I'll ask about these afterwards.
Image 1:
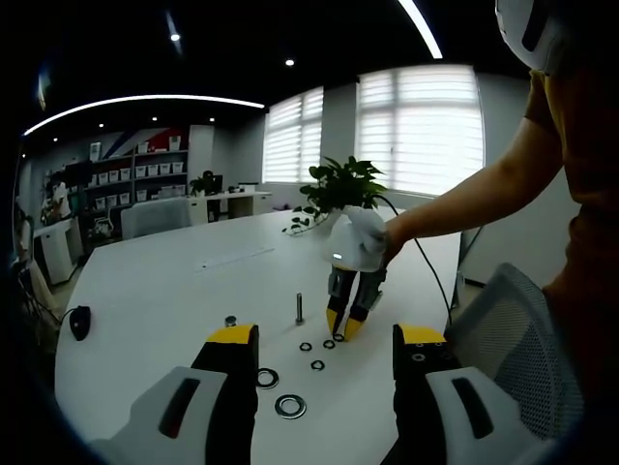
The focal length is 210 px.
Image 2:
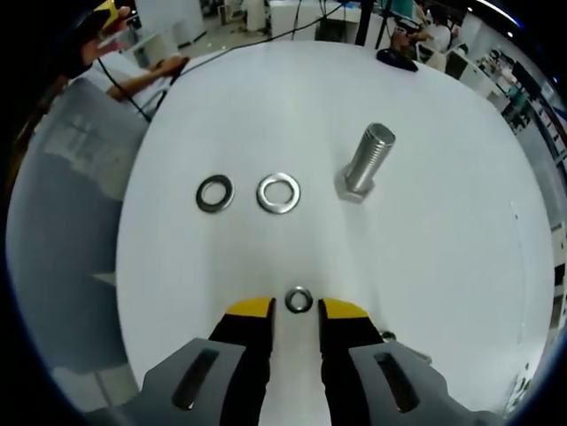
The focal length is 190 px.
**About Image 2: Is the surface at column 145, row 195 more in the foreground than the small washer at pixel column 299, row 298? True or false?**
False.

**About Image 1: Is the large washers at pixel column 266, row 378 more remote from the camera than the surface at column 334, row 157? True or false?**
False.

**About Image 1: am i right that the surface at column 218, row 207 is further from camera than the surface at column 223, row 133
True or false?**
False.

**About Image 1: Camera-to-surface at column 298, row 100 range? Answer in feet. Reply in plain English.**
Approximately 10.7 feet.

